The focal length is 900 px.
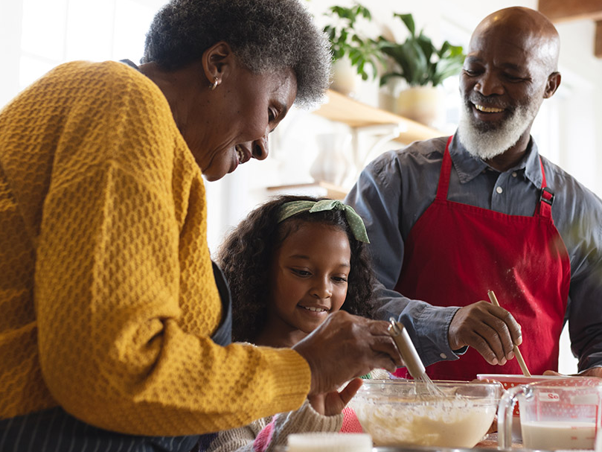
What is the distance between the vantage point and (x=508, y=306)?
84.7 inches

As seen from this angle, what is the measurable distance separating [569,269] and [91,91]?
5.03 feet

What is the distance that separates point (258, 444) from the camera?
4.54ft

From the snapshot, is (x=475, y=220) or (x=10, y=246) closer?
(x=10, y=246)

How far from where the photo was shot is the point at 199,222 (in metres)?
1.01

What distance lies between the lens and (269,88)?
1.36 metres

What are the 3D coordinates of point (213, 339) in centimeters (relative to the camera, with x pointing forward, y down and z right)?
(101, 13, -10)

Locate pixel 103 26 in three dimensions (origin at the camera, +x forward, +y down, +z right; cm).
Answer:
(307, -69, -68)

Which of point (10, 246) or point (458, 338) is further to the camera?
point (458, 338)

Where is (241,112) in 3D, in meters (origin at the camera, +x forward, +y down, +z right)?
(1.33, -0.17, -0.09)

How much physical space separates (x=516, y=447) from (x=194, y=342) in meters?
0.57

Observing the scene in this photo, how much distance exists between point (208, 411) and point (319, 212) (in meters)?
1.17

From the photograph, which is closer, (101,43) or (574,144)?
(101,43)

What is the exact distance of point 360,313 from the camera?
6.96 feet

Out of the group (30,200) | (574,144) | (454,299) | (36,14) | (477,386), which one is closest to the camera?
(30,200)

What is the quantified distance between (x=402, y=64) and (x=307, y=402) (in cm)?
284

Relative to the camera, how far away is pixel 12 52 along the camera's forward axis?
2656 mm

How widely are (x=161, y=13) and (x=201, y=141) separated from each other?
22cm

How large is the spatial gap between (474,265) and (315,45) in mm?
897

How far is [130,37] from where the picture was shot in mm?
3188

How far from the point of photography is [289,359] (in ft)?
3.28

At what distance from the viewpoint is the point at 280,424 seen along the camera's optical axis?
1357 millimetres

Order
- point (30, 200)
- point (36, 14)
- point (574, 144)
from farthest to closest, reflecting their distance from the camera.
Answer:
point (574, 144), point (36, 14), point (30, 200)
